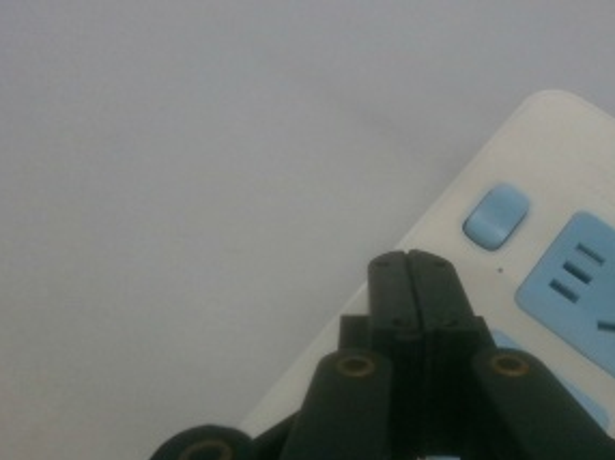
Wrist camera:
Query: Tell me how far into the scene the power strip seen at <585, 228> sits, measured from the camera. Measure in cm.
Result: 12.4 centimetres
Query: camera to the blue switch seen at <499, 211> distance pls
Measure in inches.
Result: 4.9 inches
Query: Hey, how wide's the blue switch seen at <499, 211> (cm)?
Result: 1.1 centimetres
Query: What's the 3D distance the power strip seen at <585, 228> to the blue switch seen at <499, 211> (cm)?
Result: 2.3 centimetres
